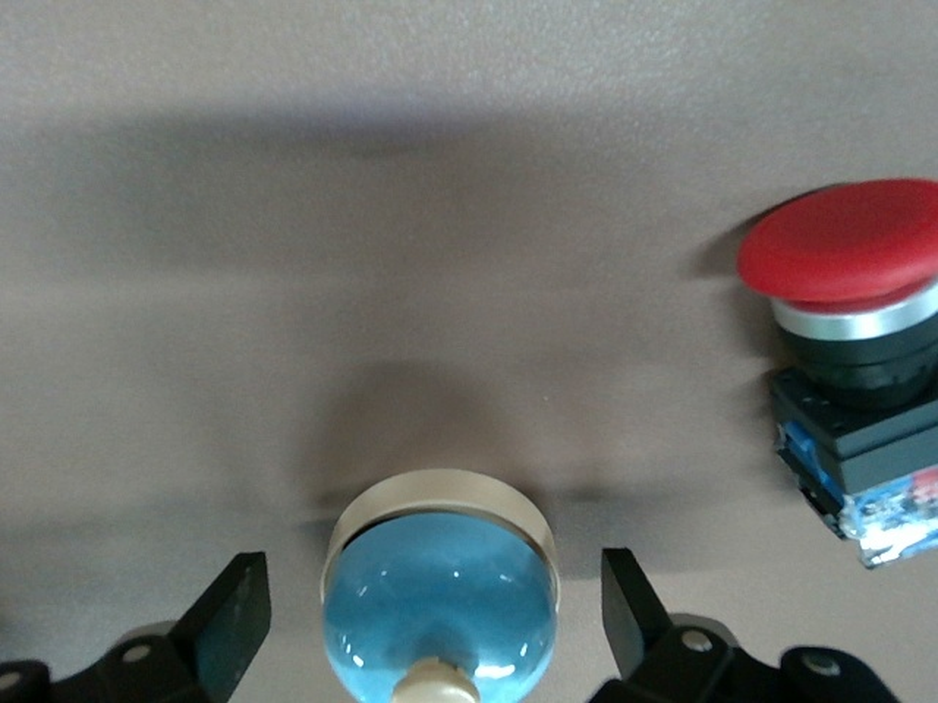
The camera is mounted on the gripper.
Prompt: Lateral offset, tool tip to the red push-button @ x=858, y=368? In cm, please.
Response: 8.2 centimetres to the right

Prompt: vertical offset, wrist-cam image, gripper line to the red push-button @ x=858, y=368
In cm, please.
Response: 6.4 centimetres up

